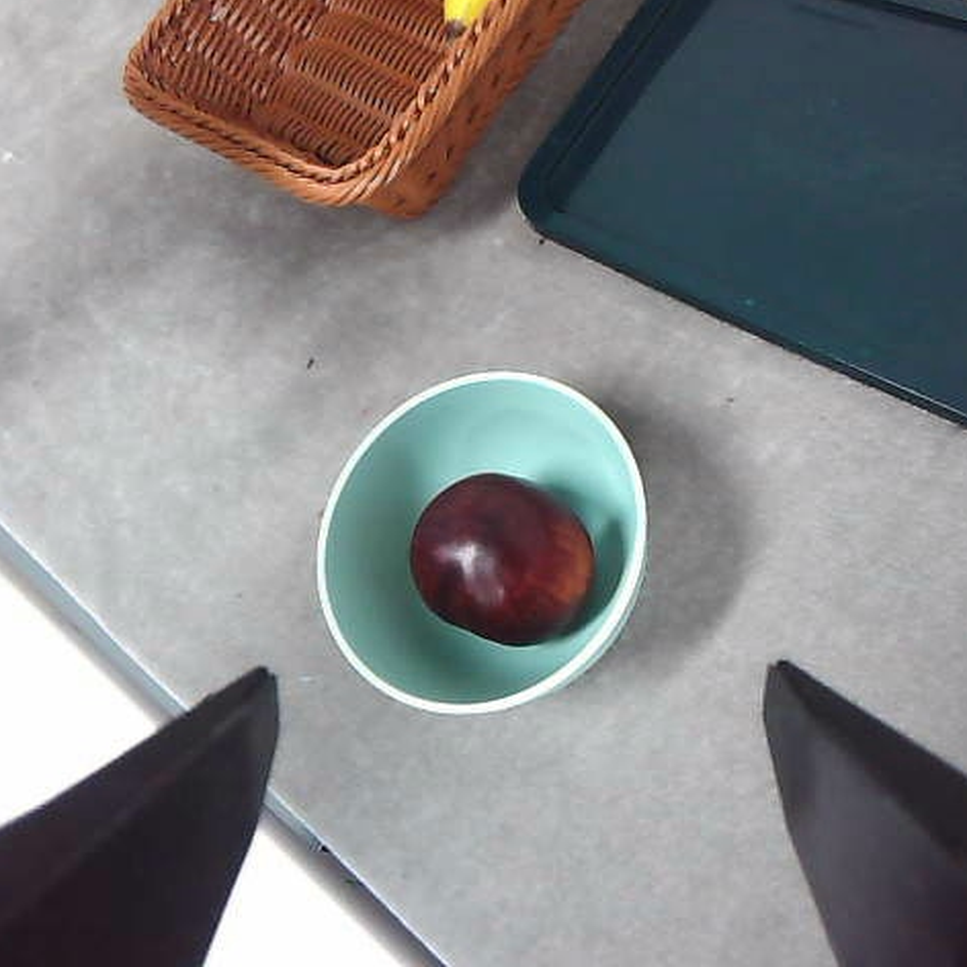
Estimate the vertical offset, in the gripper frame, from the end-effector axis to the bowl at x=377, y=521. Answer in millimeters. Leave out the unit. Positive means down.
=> 76
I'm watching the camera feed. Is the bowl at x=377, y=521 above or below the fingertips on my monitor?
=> Above
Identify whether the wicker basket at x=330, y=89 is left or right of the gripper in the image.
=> left
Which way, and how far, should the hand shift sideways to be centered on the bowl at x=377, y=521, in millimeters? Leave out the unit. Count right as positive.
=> -56
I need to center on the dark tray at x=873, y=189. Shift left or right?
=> right
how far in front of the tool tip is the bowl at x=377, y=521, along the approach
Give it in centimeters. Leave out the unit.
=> 22.4
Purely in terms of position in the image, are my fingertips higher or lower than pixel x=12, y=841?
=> Higher
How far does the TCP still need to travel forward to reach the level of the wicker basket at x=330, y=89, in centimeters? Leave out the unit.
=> 42.1
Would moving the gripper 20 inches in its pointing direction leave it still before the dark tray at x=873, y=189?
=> No
